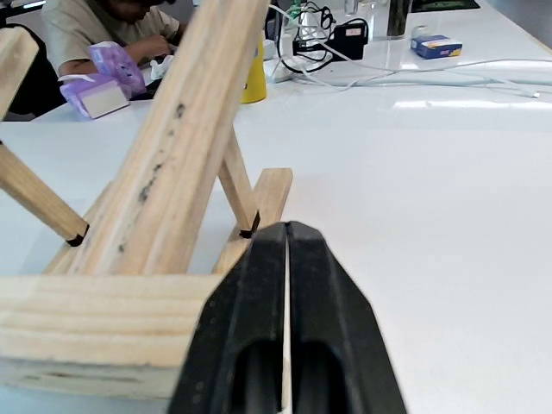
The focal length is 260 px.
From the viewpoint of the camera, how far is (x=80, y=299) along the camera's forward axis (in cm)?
9.3

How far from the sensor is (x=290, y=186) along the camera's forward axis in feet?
1.004

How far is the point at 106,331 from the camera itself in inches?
3.29

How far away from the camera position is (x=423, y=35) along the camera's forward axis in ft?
2.197

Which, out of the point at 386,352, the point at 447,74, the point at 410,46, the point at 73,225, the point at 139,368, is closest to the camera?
the point at 386,352

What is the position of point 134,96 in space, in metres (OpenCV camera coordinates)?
(-0.382, -0.328, 0.690)

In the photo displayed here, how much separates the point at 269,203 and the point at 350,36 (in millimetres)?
572

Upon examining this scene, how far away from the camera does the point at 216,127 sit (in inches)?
5.58

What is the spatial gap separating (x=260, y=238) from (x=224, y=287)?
1.9 centimetres

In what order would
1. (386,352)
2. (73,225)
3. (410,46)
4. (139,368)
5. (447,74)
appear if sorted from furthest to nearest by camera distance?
1. (410,46)
2. (447,74)
3. (73,225)
4. (139,368)
5. (386,352)

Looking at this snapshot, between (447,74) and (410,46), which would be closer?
(447,74)

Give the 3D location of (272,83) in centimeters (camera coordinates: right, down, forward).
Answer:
(-1.7, -32.9, 62.6)

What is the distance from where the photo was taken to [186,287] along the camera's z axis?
8.8 cm

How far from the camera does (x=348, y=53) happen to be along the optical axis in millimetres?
648

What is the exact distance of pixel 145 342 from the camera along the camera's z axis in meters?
0.079

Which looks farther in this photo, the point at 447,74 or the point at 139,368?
the point at 447,74

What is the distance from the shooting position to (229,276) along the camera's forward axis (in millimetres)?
68

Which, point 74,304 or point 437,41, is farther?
point 437,41

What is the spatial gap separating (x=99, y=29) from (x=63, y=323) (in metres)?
1.177

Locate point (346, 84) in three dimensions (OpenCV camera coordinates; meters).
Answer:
(0.139, -0.283, 0.546)

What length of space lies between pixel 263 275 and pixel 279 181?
0.247 m

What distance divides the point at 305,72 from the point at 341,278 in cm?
66.6

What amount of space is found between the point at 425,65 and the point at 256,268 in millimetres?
676
